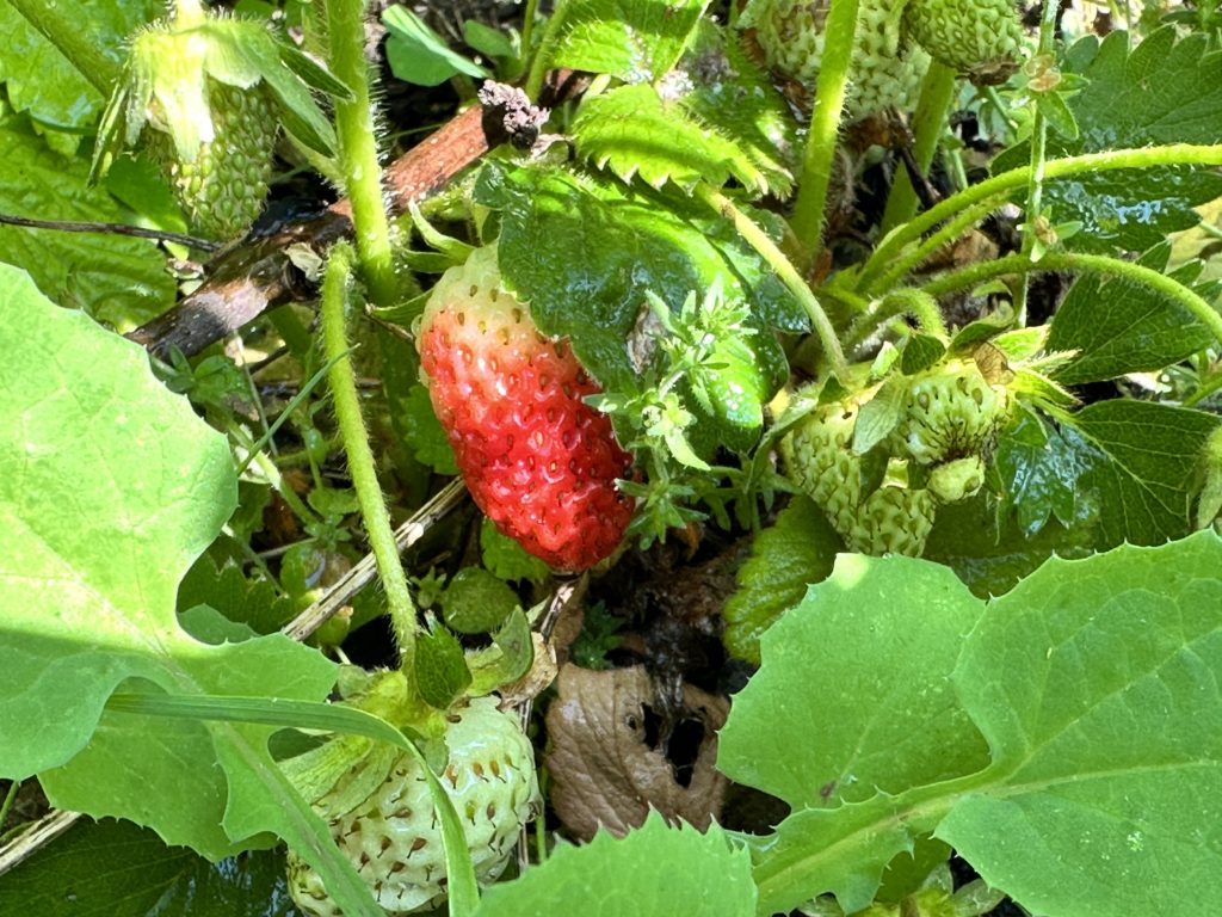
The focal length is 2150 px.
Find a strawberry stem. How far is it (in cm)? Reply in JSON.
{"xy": [362, 451], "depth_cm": 25.1}
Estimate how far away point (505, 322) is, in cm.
25.3
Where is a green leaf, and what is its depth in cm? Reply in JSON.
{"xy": [615, 260], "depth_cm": 25.4}
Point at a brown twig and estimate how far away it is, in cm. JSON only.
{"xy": [270, 258], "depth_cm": 27.8}
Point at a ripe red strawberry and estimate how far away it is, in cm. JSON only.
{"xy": [522, 420], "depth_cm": 25.4}
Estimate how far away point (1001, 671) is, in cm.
21.7
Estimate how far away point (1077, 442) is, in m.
0.259
